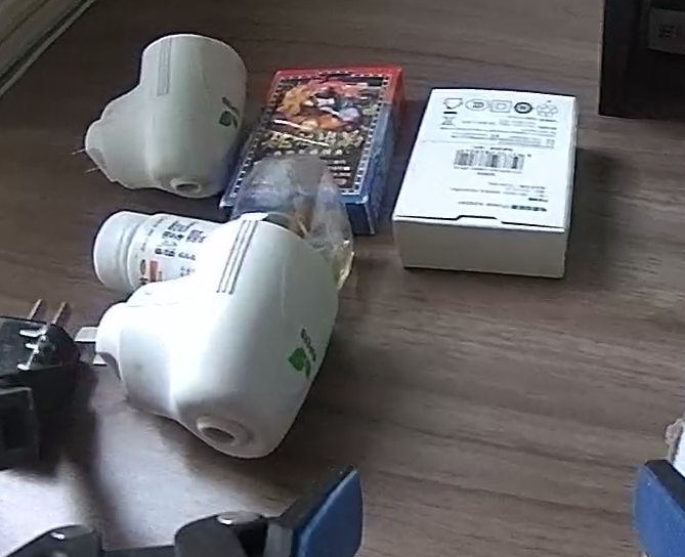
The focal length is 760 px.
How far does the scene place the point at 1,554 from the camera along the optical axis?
22.3 centimetres

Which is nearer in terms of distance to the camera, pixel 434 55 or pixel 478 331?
pixel 478 331

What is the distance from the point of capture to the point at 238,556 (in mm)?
87

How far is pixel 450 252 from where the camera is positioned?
259mm

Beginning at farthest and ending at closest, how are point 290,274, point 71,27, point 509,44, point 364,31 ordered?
point 71,27 → point 364,31 → point 509,44 → point 290,274

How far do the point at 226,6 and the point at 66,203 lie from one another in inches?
6.90

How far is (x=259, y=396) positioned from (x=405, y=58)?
22.1 cm

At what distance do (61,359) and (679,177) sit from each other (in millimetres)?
241

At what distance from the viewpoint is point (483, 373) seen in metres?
0.237

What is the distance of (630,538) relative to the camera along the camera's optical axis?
190 mm

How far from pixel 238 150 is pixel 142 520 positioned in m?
0.157

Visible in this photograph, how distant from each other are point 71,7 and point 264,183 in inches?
11.00

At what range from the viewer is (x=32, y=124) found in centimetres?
39.4

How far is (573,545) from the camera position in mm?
192

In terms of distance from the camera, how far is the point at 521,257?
0.826 feet

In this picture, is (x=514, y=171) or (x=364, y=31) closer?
(x=514, y=171)

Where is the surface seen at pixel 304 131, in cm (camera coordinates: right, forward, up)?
(-1.6, 30.6, 5.9)

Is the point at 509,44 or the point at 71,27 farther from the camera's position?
the point at 71,27

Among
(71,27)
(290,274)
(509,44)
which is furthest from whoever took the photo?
(71,27)

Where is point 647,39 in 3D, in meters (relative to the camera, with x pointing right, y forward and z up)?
(0.143, 0.334, 0.117)

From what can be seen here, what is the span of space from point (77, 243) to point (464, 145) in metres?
0.169

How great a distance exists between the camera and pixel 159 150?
29.2 centimetres

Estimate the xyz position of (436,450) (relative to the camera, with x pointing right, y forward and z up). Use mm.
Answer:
(27, 221, -51)
